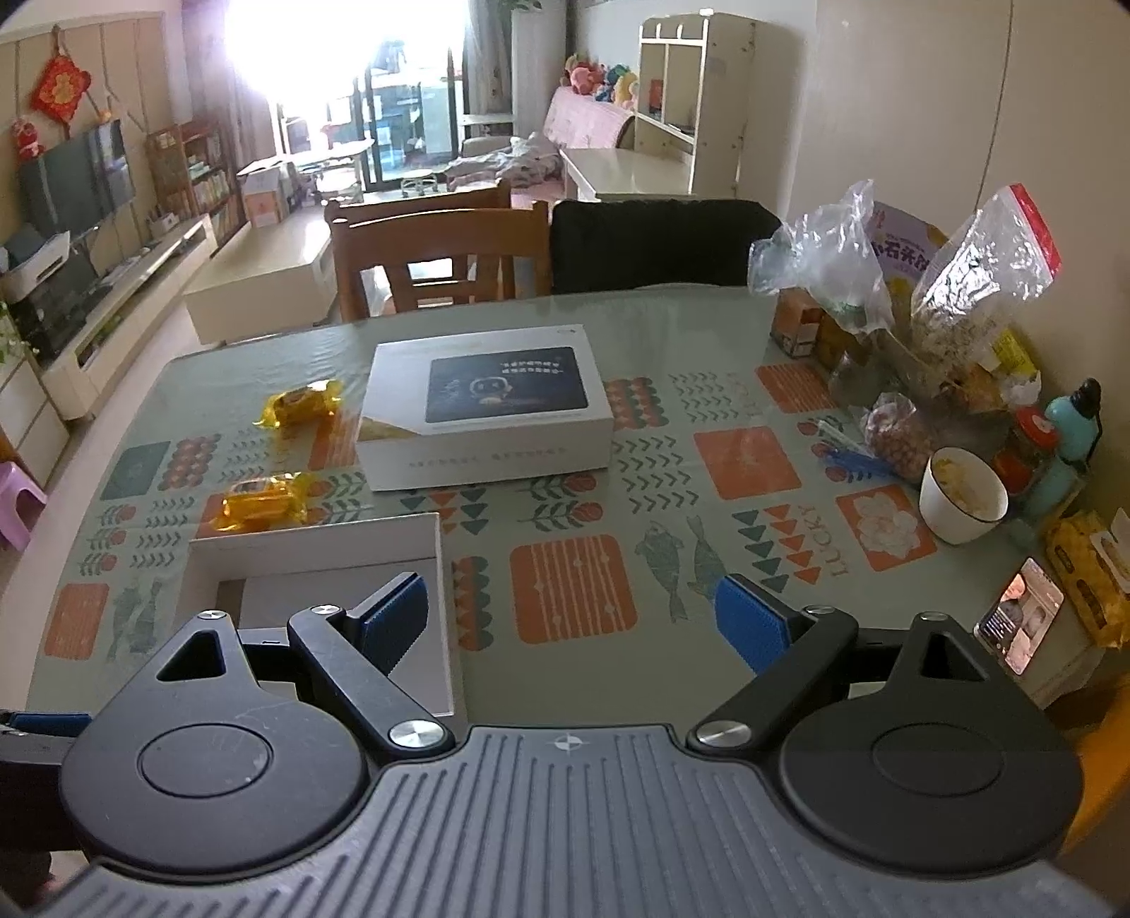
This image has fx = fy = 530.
> Would someone who claims the white bowl at (947, 521) lies left of the image centre be mistaken?
yes
> Suppose the lens faces south horizontally: is the white bowl at (947, 521) more to the east or west of the image centre?
west
